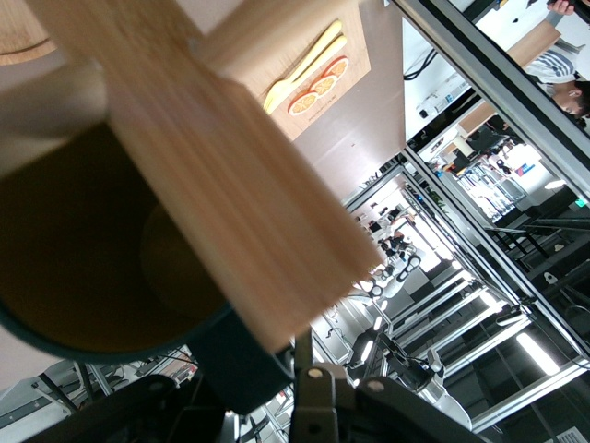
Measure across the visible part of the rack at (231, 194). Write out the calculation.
Actual span: about 3.0 cm
Opposite edges: (146, 180), (255, 98)
Span in pixels = sqrt((255 - 146)^2 + (180 - 98)^2) = 136 px
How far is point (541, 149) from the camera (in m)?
0.45
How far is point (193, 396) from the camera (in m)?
0.10
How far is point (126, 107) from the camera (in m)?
0.08
